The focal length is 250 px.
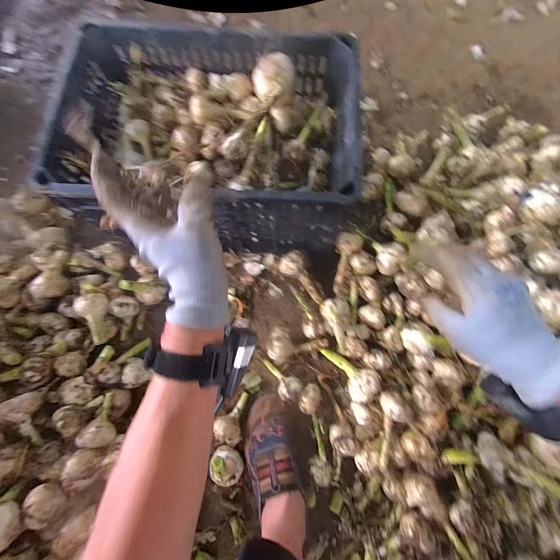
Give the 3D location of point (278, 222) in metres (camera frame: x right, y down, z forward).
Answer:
(-0.003, -0.097, 0.420)

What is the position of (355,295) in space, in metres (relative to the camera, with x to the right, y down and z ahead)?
(0.152, 0.032, 0.498)

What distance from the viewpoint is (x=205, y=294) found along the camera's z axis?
8.34 inches

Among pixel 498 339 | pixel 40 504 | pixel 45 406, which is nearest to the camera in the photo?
pixel 498 339

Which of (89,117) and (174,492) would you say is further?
(89,117)

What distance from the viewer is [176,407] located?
201mm

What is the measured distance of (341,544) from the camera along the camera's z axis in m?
0.42

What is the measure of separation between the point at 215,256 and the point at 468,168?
562mm

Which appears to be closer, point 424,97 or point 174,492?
point 174,492

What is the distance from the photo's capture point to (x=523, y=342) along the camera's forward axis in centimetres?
19.8

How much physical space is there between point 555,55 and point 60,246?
1349 millimetres

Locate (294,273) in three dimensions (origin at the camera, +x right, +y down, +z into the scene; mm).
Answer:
(30, -13, 492)

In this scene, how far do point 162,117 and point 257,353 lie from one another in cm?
46.7

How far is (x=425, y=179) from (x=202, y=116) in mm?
450

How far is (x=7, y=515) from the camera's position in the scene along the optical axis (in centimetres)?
30.5

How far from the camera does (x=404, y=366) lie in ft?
1.55

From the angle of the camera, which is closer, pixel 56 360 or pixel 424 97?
pixel 56 360

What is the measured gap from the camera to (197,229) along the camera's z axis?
202 millimetres

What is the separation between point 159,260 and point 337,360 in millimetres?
374

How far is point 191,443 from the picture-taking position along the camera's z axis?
20.3cm

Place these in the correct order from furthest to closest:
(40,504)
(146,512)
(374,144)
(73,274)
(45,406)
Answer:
(374,144)
(73,274)
(45,406)
(40,504)
(146,512)

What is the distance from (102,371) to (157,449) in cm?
34.4

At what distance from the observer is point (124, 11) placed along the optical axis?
700 millimetres
